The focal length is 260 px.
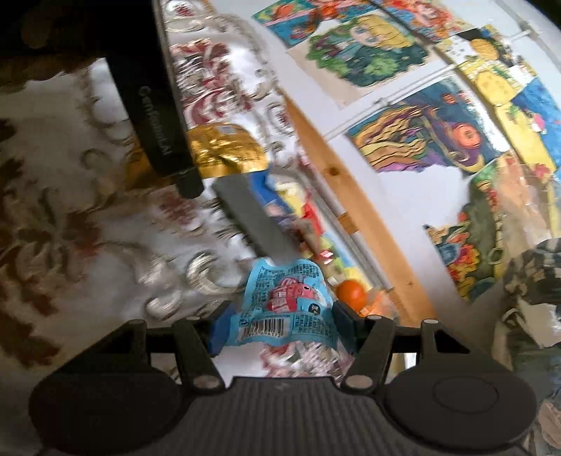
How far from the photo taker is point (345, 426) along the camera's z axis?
41 millimetres

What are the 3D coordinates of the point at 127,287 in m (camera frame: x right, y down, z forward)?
(-0.103, 0.029, 0.148)

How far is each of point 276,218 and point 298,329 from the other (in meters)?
0.169

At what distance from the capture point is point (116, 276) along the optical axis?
0.145 m

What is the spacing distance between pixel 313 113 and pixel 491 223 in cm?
53.2

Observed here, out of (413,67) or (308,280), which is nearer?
(308,280)

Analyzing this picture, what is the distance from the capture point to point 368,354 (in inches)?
2.71

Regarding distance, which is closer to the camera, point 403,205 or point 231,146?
point 231,146

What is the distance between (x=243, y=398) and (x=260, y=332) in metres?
0.072

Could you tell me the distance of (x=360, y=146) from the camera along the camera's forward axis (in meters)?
0.572

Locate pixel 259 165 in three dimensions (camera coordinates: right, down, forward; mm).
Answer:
(-17, -56, 184)

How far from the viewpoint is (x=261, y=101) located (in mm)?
377

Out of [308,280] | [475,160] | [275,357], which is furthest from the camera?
[475,160]

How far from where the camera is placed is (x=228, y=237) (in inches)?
11.38

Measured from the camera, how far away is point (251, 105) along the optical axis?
0.351 metres

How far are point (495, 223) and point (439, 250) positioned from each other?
18.0cm

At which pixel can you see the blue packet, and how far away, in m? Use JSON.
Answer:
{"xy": [286, 305], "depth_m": 0.135}

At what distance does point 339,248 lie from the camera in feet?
1.638
